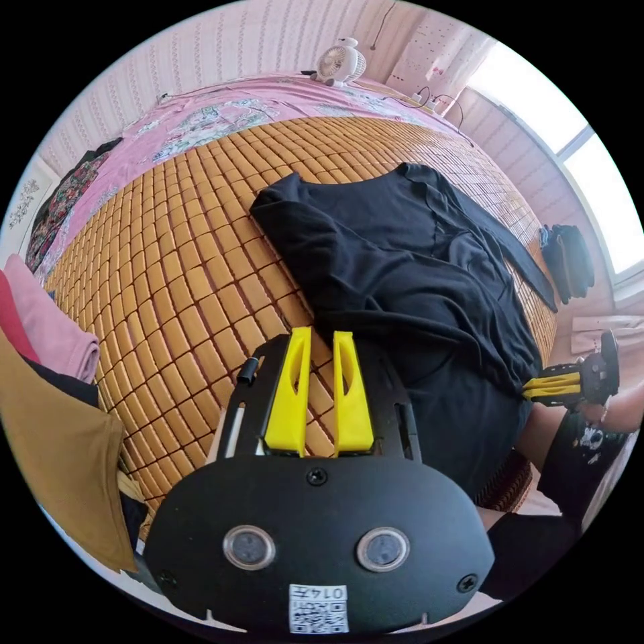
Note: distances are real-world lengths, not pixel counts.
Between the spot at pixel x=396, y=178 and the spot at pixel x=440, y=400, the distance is 38 centimetres.
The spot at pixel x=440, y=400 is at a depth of 21 centimetres.
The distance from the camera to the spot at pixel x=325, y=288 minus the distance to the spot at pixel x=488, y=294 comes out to -4 centimetres.
